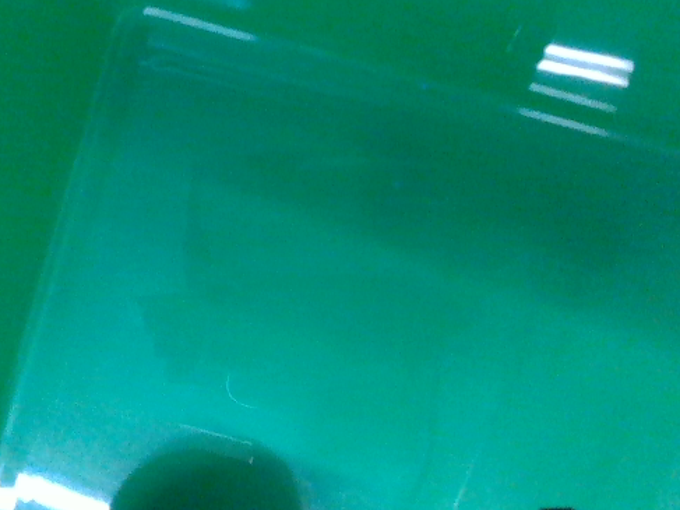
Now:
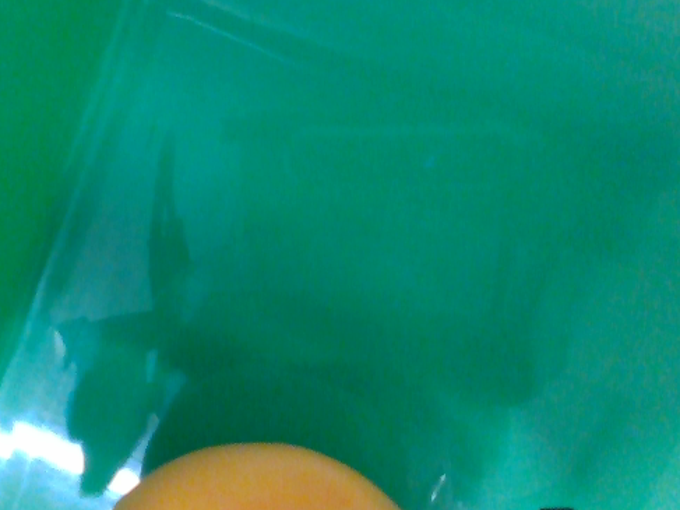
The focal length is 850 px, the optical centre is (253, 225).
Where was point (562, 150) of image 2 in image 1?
[366, 291]
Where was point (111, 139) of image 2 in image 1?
[55, 304]
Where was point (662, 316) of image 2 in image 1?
[445, 402]
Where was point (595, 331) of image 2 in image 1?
[401, 415]
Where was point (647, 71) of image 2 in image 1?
[417, 236]
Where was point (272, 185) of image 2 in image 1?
[171, 328]
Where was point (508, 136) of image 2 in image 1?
[329, 284]
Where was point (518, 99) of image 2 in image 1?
[333, 259]
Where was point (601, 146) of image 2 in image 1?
[392, 287]
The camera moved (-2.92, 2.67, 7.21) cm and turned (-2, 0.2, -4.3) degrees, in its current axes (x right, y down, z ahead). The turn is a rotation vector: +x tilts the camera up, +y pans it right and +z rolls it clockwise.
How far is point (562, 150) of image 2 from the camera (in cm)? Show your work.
Same point in image 1: (366, 291)
Lens distortion: small
Corrected for the turn = (366, 291) rotated by (2, -0.2, 4.3) degrees = (359, 269)
Parallax in x = 359 - 562 = -203 px
Pixels from centre = 359 - 253 = 106 px
Depth = (focal length * move right - pixels from centre * move ahead) / parallax = (850 * (-2.92) - 106 * 7.21) / (-203) = (-2482 - 764.26) / (-203) = -3246.26 / (-203) = 16.0 cm
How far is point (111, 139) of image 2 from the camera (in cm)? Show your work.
Same point in image 1: (55, 304)
Lens distortion: small
Corrected for the turn = (55, 304) rotated by (2, -0.2, 4.3) degrees = (48, 259)
Parallax in y = 259 - 139 = 120 px
Pixels from centre = 259 - 225 = 34 px
Depth = (focal length * move down - pixels from centre * move ahead) / parallax = (850 * 2.67 - 34 * 7.21) / 120 = (2269.5 - 245.14) / 120 = 2024.36 / 120 = 16.9 cm
